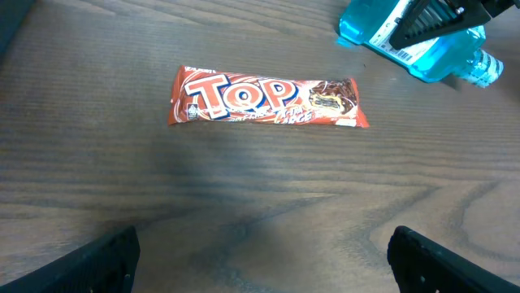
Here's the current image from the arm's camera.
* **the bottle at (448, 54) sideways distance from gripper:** 20.0 centimetres to the right
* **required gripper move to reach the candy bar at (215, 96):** 3.6 centimetres to the left, then 1.7 centimetres up, then 13.3 centimetres forward
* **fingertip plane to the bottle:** 22.4 centimetres
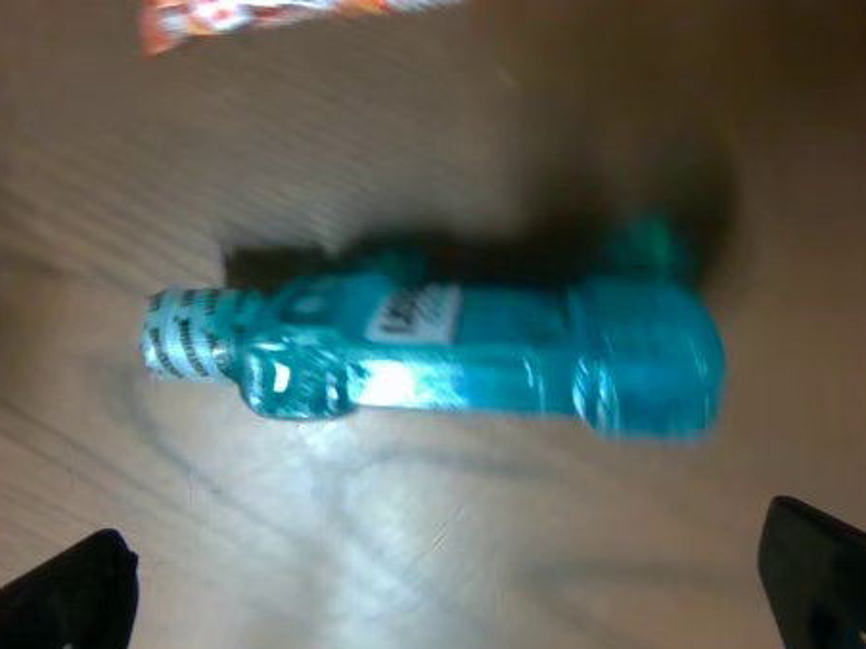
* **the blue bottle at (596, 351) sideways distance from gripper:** 4.4 centimetres to the right
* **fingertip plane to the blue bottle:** 7.7 centimetres
